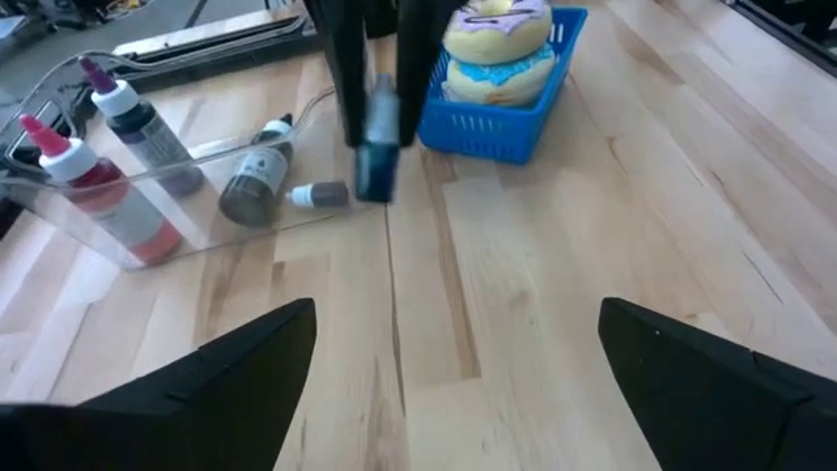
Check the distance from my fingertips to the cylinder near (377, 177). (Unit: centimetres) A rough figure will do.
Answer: About 7 centimetres straight-line.
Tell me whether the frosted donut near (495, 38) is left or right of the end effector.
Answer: For the frosted donut near (495, 38), it's right.
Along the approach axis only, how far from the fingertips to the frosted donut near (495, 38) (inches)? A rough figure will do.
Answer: About 9 inches.
